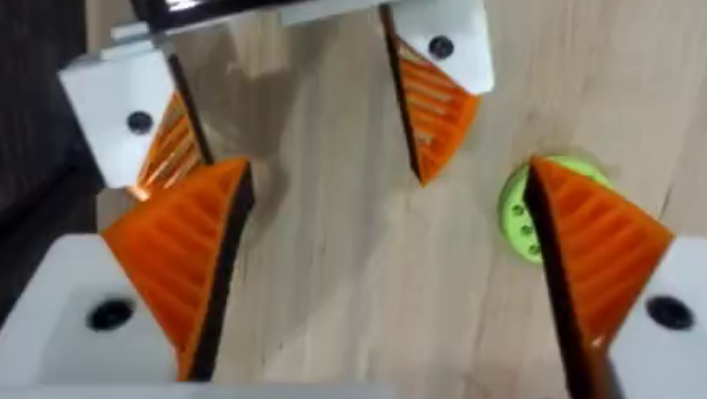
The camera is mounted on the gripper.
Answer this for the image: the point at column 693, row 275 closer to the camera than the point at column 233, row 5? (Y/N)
Y

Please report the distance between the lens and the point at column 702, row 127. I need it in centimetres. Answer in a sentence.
Judging by eye, the point at column 702, row 127 is 44.8 centimetres from the camera.

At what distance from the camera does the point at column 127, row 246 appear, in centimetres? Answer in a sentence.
The estimated depth of the point at column 127, row 246 from the camera is 13.9 centimetres.

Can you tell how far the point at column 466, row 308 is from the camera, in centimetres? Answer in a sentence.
The distance from the camera to the point at column 466, row 308 comes out to 51.0 centimetres.

